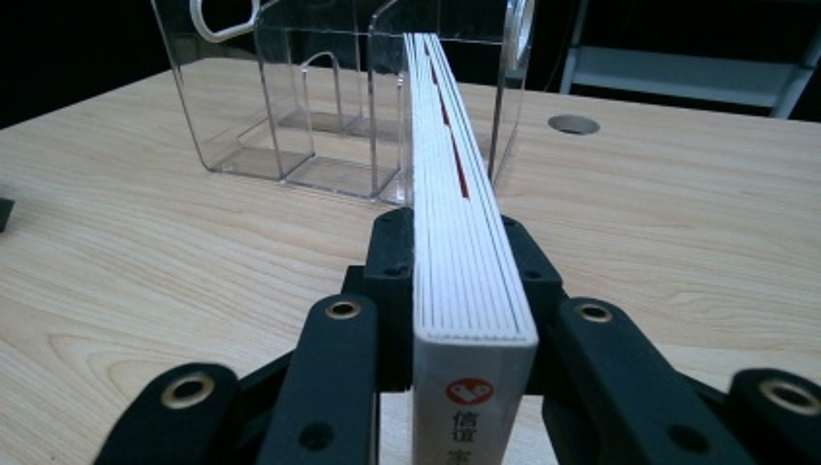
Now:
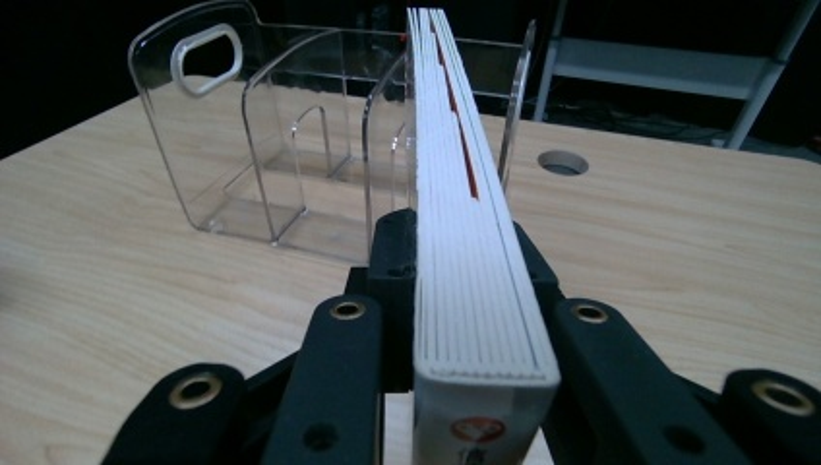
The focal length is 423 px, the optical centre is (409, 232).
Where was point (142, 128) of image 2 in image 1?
[165, 96]
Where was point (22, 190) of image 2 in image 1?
[49, 141]
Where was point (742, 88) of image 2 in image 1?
[768, 94]
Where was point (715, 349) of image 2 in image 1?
[726, 276]
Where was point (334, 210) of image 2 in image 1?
[342, 158]
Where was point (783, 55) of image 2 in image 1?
[810, 61]
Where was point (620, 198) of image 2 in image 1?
[631, 152]
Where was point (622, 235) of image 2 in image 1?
[632, 181]
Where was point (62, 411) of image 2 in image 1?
[68, 308]
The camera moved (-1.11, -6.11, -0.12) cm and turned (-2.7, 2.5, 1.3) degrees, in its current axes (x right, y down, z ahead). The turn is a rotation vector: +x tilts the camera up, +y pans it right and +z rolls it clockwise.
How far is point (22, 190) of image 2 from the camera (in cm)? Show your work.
Same point in image 1: (49, 141)
Lens distortion: small
With the camera's turn undone = (49, 141) rotated by (2.7, -2.5, -1.3) degrees = (9, 125)
Parallax in y = 125 - 190 = -65 px
Pixels from centre = 125 - 232 = -107 px
Depth = (focal length * move down - pixels from centre * move ahead) / parallax = (423 * (-6.11) - (-107) * (-0.12)) / (-65) = (-2584.53 - 12.84) / (-65) = -2597.37 / (-65) = 40.0 cm
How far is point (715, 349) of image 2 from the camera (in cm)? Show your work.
Same point in image 1: (726, 276)
Lens distortion: small
With the camera's turn undone = (726, 276) rotated by (2.7, -2.5, -1.3) degrees = (698, 248)
Parallax in y = 248 - 349 = -101 px
Pixels from centre = 248 - 232 = 16 px
Depth = (focal length * move down - pixels from centre * move ahead) / parallax = (423 * (-6.11) - 16 * (-0.12)) / (-101) = (-2584.53 - (-1.92)) / (-101) = -2582.61 / (-101) = 25.6 cm
